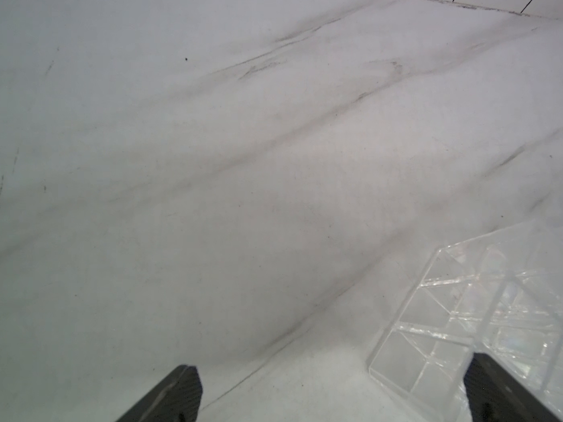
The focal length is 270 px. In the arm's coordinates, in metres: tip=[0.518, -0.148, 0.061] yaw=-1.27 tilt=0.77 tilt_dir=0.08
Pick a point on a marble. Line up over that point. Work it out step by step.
Marble: at (207, 160)
Where the gripper would land: (297, 352)
Offset right in the picture ≈ -0.054 m
Offset up in the picture ≈ 0.094 m
Picture right, in the arm's axes = (cos(yaw), sin(yaw)) = (cos(-1.27), sin(-1.27)) = (0.296, -0.955)
Picture up, in the arm's axes = (-sin(yaw), cos(yaw)) = (0.955, 0.296)
Move = offset right * picture right + offset up * picture up = -0.054 * (0.296, -0.955) + 0.094 * (0.955, 0.296) = (0.074, 0.079) m
Goal = tip + move = (0.518, -0.148) + (0.074, 0.079) = (0.592, -0.069) m
Length of the move = sqrt(0.074^2 + 0.079^2) = 0.108 m
Lined up before the move (within 0.02 m)? 0.108 >= 0.02, so no
